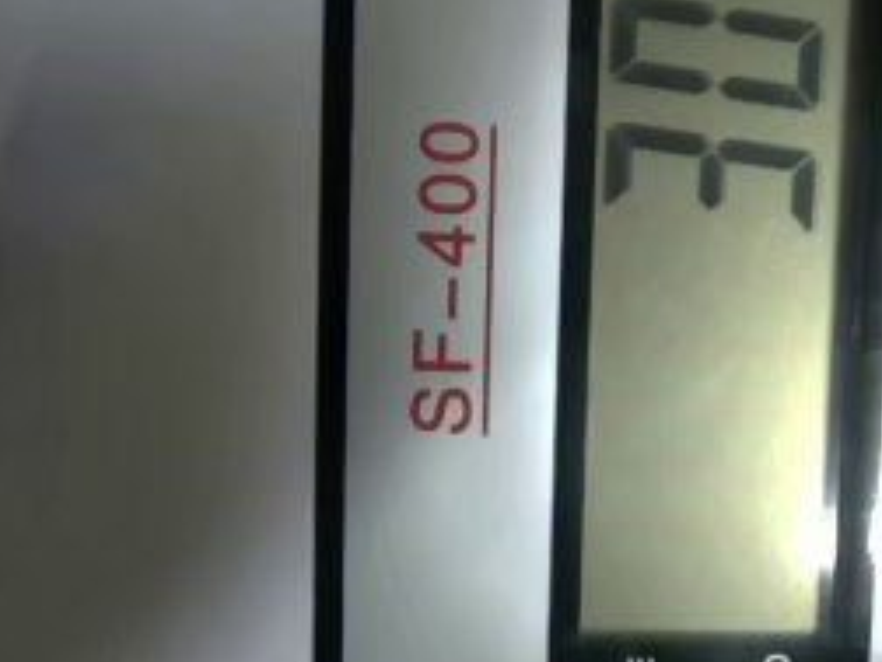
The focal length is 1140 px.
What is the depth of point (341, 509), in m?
0.09
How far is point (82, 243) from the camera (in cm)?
8.3
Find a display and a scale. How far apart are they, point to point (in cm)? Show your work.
Display: pixel (708, 534), depth ~ 8.8 cm
Scale: pixel (481, 429), depth ~ 8.6 cm
Difference in the image plane ~ 1.9 cm
Depth difference = 8.8 - 8.6 = 0.2 cm
Straight-line distance = sqrt(difference in the image plane**2 + depth difference**2) = sqrt(1.9**2 + 0.2**2) = 1.9 cm
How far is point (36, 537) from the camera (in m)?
0.09
